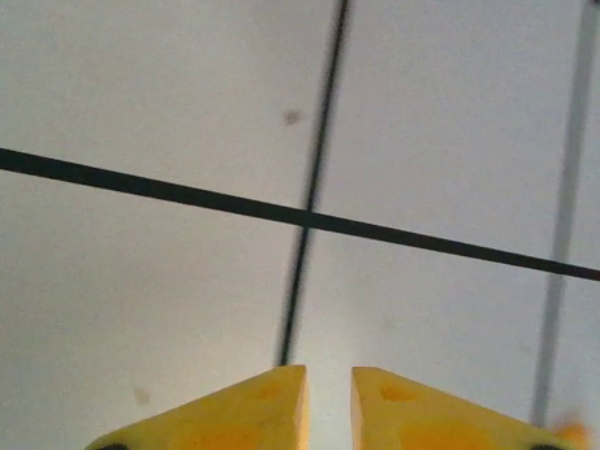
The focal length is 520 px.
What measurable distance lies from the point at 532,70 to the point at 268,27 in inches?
3.71

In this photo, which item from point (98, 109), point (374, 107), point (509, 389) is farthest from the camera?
point (509, 389)

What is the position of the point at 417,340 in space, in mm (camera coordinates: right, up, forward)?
(33, -33, 146)

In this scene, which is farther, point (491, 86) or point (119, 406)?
point (491, 86)

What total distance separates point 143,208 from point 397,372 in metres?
0.082

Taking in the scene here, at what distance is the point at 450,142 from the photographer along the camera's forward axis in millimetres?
149

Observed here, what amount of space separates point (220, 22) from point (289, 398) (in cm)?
8.3

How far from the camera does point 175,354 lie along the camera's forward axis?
0.378ft

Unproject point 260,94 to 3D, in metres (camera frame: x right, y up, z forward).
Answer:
(-0.009, 0.031, 0.121)

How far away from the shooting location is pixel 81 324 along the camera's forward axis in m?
0.106

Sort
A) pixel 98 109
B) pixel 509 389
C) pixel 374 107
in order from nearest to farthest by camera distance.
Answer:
pixel 98 109 < pixel 374 107 < pixel 509 389

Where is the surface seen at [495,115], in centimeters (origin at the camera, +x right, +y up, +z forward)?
(6.1, 3.4, 15.6)

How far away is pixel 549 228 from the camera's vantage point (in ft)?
0.560

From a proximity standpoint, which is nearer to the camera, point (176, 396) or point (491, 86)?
point (176, 396)

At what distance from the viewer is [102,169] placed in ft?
0.349

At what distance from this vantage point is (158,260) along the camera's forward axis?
11.3 cm

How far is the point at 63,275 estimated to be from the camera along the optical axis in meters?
0.104

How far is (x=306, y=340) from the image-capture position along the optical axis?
130mm

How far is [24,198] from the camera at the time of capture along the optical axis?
0.329 ft

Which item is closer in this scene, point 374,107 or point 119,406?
point 119,406

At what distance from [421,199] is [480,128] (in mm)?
32

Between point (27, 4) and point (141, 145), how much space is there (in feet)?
0.110

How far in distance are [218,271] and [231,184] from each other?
2.0 centimetres
